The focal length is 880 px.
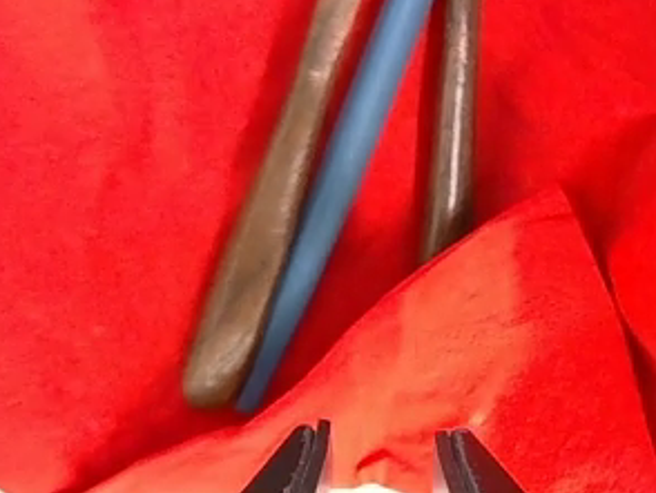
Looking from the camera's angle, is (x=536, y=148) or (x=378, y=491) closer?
(x=536, y=148)

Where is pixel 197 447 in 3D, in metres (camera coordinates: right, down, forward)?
(-0.025, 0.038, 0.167)

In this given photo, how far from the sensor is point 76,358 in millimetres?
161

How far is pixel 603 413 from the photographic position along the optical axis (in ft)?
0.51

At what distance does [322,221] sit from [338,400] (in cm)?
3.6

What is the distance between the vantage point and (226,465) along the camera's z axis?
0.557 ft

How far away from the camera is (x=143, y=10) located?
14.8cm

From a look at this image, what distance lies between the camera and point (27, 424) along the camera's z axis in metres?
0.16

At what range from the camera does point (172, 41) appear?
15.0cm

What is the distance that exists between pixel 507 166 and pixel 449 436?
0.05 m

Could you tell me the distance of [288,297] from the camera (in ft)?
0.53

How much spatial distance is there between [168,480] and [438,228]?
0.07 metres

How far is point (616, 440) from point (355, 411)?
51 mm

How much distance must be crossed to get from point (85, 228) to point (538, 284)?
8.1cm

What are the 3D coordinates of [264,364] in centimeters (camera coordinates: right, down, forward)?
(-1.2, 2.3, 16.7)

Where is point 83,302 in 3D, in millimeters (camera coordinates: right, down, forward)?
(-43, 10, 158)

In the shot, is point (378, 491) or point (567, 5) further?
point (378, 491)

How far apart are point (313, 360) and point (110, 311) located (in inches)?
1.54

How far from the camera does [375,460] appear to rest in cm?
18.2

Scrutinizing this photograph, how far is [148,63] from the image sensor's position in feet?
0.49
